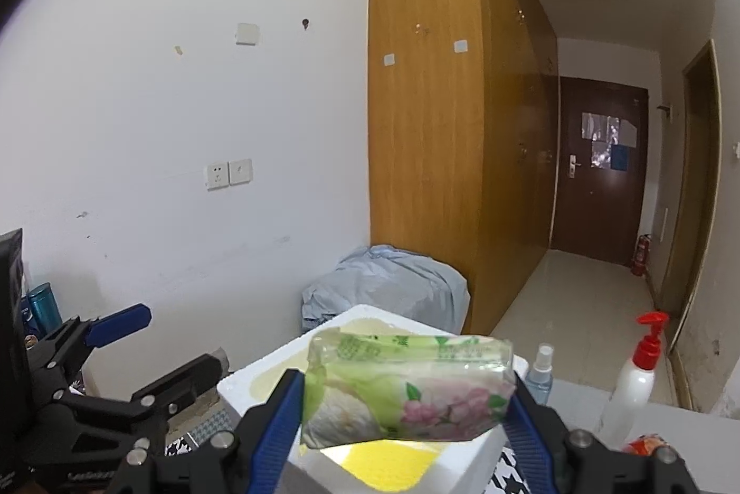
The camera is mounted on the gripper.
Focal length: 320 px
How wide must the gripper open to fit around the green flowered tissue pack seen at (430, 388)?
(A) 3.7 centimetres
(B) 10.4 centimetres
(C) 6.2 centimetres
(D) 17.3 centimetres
A
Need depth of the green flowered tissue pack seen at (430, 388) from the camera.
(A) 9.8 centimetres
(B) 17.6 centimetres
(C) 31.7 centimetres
A
